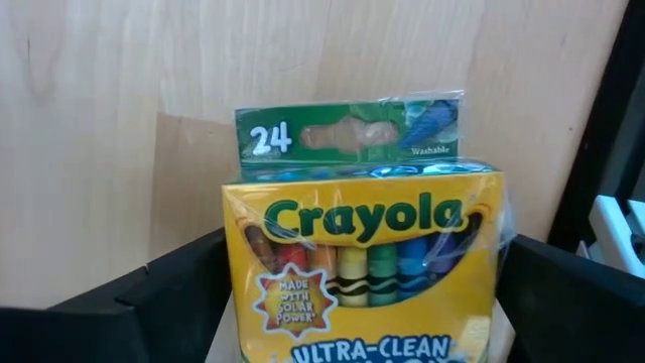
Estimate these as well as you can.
how far the Crayola crayon box seen at (361, 238) from gripper fingers
Approx. 1.2 inches.
